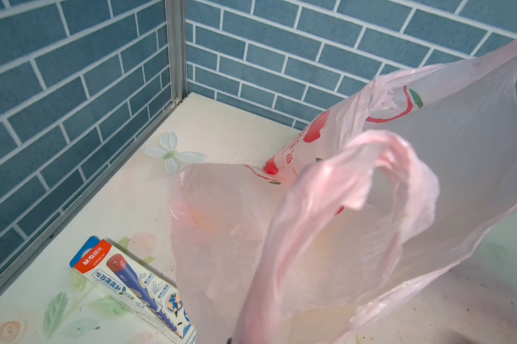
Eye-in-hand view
**Question:** length the printed cardboard pencil box please
(Unit: mm)
**Answer:** 186 mm end to end.

**Question:** What's the camera's distance to the printed cardboard pencil box, in mm?
**Answer:** It's roughly 298 mm from the lens.

